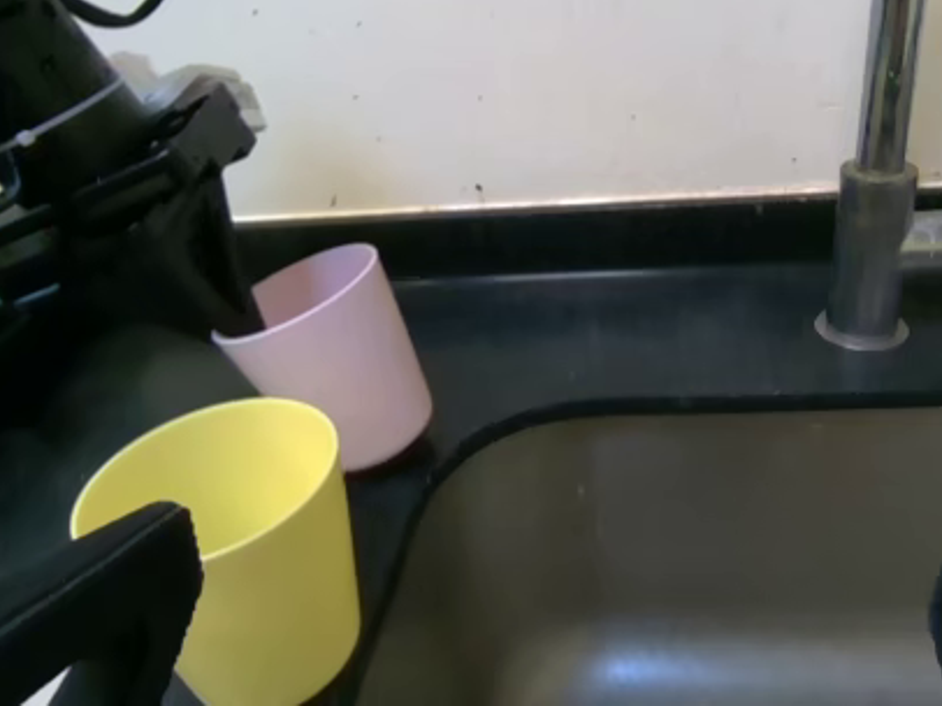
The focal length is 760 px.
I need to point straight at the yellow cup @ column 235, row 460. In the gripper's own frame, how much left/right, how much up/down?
12.0 cm left, 10.2 cm down
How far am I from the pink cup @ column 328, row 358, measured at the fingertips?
about 22.3 cm
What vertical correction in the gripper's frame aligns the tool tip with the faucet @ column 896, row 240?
8.1 cm down
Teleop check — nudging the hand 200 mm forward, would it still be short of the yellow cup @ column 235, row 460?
no
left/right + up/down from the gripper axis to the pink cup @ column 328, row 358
9.7 cm left, 8.7 cm down
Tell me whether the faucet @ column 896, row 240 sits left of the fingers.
no
